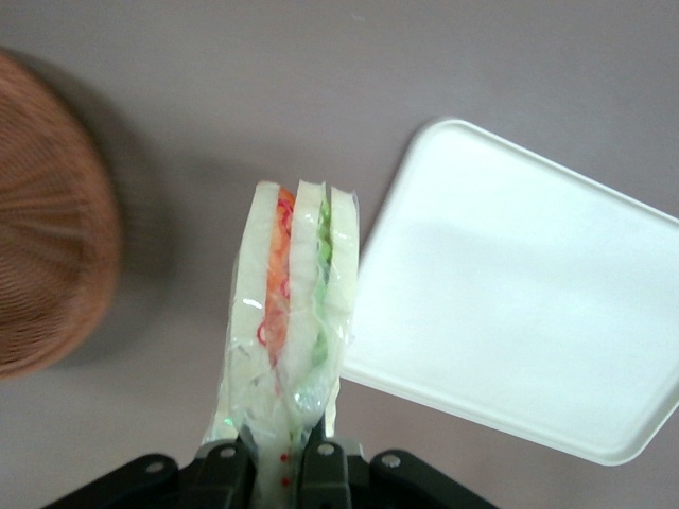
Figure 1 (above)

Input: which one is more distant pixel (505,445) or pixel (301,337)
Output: Pixel (505,445) is farther.
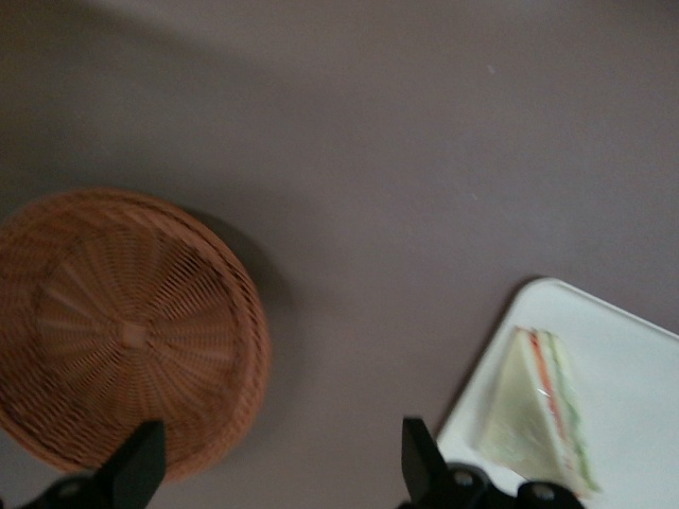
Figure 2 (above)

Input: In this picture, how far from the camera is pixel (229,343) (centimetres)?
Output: 42.4 cm.
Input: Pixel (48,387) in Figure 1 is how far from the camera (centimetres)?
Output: It's 42.7 cm away.
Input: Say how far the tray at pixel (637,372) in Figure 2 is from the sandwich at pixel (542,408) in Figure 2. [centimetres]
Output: 10.4 cm or so.
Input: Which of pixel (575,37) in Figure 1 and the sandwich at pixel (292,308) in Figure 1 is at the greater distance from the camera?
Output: Pixel (575,37) in Figure 1.
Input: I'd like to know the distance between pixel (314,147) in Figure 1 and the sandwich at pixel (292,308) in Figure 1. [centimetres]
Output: I get 25.4 cm.
